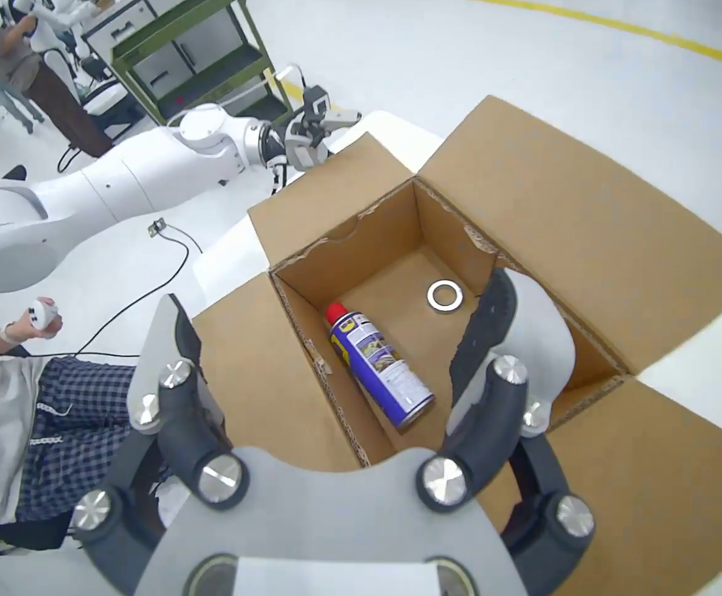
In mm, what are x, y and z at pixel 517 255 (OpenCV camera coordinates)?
(160, -43, 302)

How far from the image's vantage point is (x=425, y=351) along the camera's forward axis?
0.44m

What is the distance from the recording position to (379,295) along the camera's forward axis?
0.49m

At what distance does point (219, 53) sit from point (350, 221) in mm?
1730

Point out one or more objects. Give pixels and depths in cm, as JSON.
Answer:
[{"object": "spray can", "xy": [379, 373], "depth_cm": 38.8}]

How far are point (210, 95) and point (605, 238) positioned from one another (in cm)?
171.9

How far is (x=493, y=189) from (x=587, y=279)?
132 millimetres

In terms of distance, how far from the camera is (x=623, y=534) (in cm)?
17.7

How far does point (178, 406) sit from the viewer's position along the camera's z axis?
0.07 m

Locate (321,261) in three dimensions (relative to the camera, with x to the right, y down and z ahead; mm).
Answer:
(-58, -51, 405)

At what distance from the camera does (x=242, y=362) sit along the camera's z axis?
13.20 inches

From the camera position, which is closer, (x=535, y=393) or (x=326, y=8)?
(x=535, y=393)

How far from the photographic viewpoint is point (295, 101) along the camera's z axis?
6.105 feet

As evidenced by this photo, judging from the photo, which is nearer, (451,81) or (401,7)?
(451,81)

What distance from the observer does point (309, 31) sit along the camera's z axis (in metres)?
2.31

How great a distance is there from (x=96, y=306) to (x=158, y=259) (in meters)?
0.45

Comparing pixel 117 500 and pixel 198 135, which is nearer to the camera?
pixel 117 500

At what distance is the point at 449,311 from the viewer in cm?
45.2
